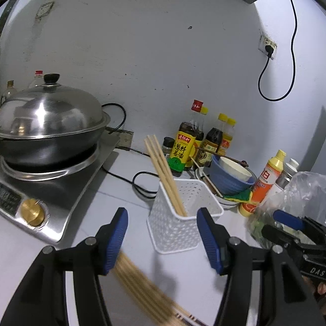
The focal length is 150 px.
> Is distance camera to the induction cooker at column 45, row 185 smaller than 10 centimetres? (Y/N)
N.
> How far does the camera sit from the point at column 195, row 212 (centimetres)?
32.7 centimetres.
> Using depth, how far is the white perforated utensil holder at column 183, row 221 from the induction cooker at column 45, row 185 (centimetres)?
25.2 centimetres.
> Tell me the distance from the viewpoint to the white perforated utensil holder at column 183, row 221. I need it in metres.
0.216 metres.
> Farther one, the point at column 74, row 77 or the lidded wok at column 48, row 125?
The point at column 74, row 77.
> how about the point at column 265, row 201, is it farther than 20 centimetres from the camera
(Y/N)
Y.
